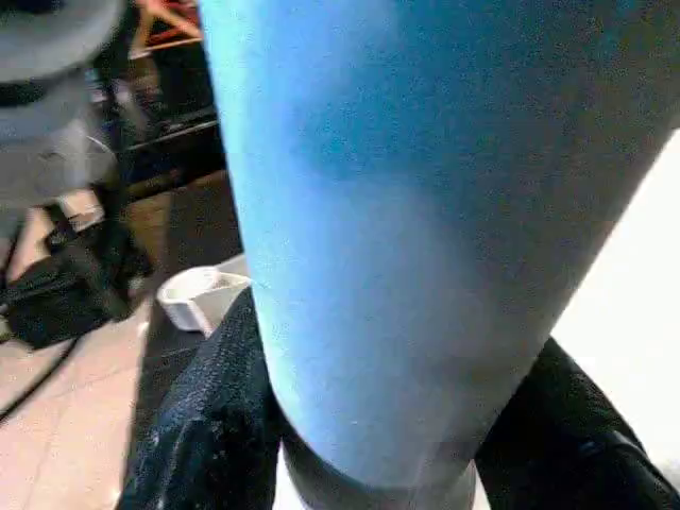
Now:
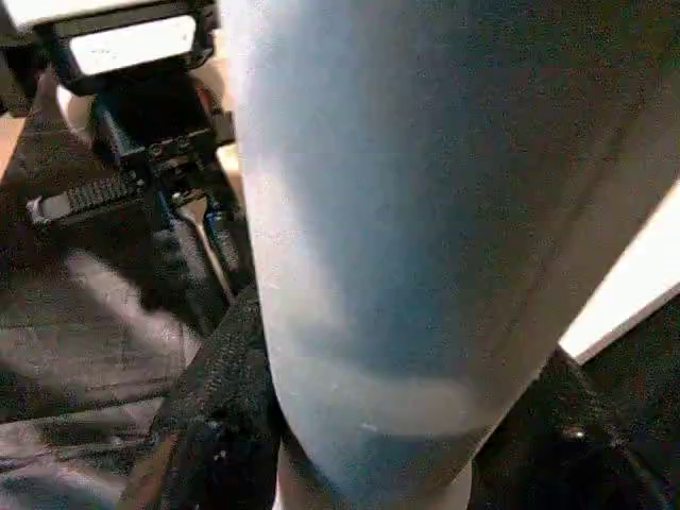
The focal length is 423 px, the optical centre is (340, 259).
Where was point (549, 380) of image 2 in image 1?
on the gripper
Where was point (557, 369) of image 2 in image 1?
on the gripper
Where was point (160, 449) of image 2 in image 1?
on the gripper
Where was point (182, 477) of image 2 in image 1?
on the gripper
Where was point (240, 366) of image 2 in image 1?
on the gripper
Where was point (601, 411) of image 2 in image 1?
on the gripper
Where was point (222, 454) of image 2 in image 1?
on the gripper
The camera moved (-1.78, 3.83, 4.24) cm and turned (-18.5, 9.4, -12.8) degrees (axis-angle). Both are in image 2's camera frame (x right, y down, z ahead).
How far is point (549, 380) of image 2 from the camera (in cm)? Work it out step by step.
Match in image 1: it moves with the camera, so can't triangulate
Estimated depth ≈ 7.7 cm
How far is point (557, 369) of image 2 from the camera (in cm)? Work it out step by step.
Match in image 1: it moves with the camera, so can't triangulate
Estimated depth ≈ 7.8 cm
